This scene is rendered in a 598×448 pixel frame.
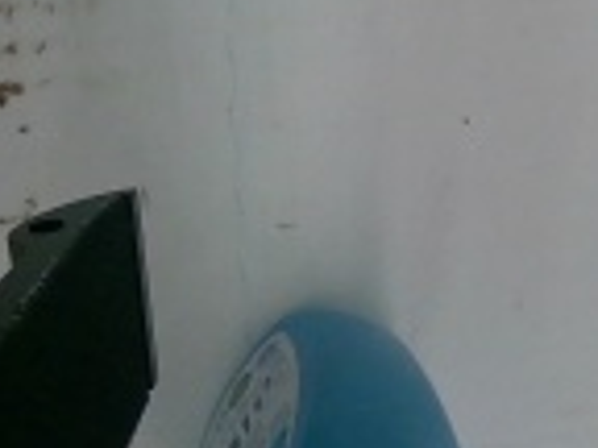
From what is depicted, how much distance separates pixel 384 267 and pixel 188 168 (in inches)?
2.46

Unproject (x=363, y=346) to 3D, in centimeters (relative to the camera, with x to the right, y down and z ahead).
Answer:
(1.6, 2.9, 21.9)

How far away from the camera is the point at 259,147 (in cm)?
25.5

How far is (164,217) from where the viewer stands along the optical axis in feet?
0.838

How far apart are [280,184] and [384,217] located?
0.032 m

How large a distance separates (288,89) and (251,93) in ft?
0.034

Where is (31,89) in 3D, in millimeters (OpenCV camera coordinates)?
(-70, -36, 247)

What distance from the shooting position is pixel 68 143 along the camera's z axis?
0.819ft

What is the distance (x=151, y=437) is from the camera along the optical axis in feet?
0.870

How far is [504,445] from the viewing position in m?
0.277

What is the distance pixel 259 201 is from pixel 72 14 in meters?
0.070

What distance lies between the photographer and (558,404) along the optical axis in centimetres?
27.7

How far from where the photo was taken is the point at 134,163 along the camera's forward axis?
0.252 metres

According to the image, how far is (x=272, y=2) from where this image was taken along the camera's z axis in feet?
0.815

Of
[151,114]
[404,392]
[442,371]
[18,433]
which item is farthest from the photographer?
[442,371]

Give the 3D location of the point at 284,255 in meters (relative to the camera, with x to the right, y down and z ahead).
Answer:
(-0.003, 0.009, 0.260)

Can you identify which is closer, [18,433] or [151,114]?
[18,433]

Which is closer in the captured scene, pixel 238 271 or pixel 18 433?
pixel 18 433

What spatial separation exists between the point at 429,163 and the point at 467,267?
0.110 ft

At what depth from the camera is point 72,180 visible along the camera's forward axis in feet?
0.825

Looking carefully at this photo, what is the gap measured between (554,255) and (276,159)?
89 mm

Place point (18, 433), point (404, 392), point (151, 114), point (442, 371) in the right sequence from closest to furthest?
point (18, 433)
point (404, 392)
point (151, 114)
point (442, 371)
